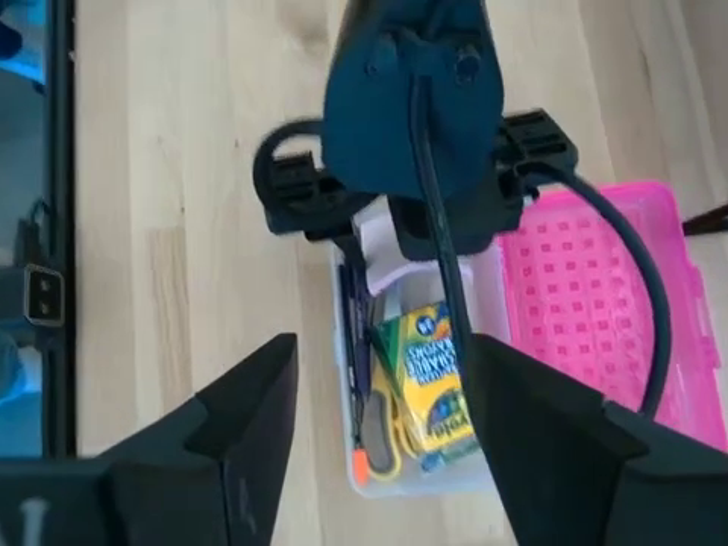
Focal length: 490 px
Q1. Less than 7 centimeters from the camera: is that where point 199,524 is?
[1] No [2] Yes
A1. 2

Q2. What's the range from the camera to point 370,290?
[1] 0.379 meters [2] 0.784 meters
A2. 1

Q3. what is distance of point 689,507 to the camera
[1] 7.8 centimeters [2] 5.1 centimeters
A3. 2

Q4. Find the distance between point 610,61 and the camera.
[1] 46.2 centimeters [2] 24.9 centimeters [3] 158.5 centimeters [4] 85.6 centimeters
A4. 1

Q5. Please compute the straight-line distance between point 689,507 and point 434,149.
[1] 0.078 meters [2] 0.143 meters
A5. 2

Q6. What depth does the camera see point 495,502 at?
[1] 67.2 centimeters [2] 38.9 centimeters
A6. 2

